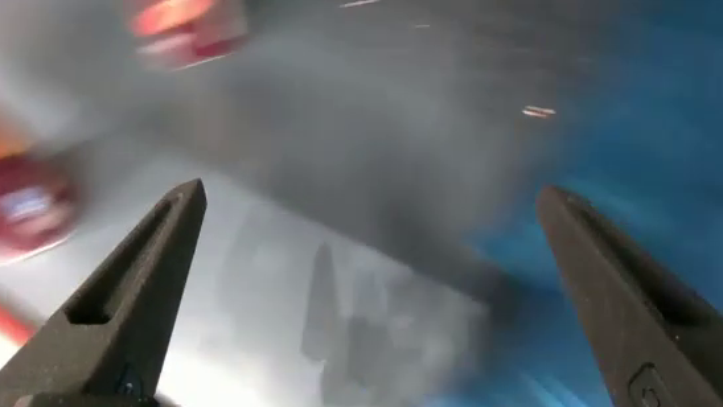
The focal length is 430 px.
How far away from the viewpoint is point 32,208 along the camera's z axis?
248 mm

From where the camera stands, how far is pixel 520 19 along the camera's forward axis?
0.33 m

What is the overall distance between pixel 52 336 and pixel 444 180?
0.979ft

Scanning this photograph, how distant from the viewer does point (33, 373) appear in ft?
0.21

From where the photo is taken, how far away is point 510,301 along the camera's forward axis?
27.9cm

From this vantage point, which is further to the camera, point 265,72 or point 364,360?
point 265,72

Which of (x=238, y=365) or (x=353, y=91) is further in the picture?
(x=353, y=91)

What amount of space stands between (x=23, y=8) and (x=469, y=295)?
0.46 m

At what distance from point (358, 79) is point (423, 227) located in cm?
14.9

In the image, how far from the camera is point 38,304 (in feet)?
0.84

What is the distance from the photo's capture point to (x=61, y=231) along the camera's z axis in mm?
276

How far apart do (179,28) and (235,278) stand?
0.662 feet

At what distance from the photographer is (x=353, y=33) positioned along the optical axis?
1.174 ft

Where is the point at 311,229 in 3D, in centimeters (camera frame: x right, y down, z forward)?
(-3.6, 1.8, 30.7)

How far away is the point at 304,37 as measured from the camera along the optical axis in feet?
1.24

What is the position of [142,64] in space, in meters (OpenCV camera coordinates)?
(-0.188, -0.120, 0.363)
